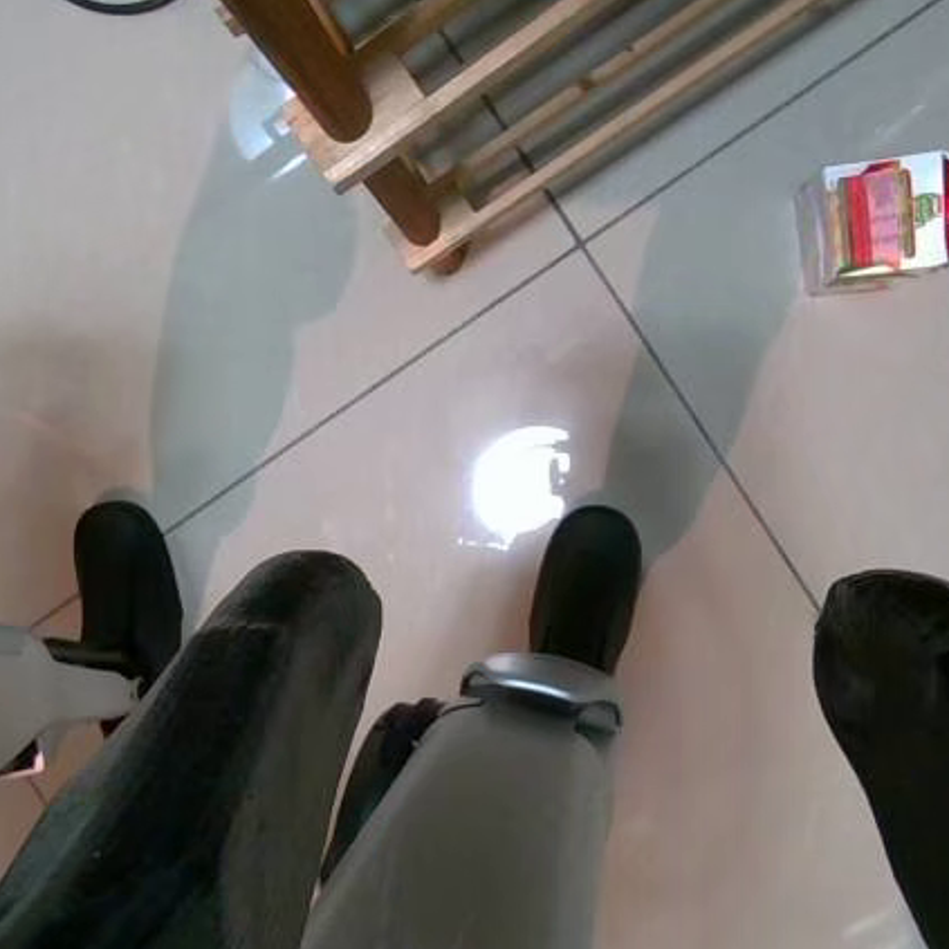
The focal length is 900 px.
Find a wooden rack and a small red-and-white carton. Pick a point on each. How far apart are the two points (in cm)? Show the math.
Wooden rack: at (364, 120), depth ≈ 37.0 cm
Small red-and-white carton: at (882, 220), depth ≈ 54.6 cm
Offset across the image ≈ 28.8 cm
Depth offset = 54.6 - 37.0 = 17.6 cm
Distance = √(offset across the image² + depth offset²) = √(28.8² + 17.6²) = 33.8 cm
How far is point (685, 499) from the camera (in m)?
0.644
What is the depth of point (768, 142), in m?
0.602
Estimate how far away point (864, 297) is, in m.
0.605
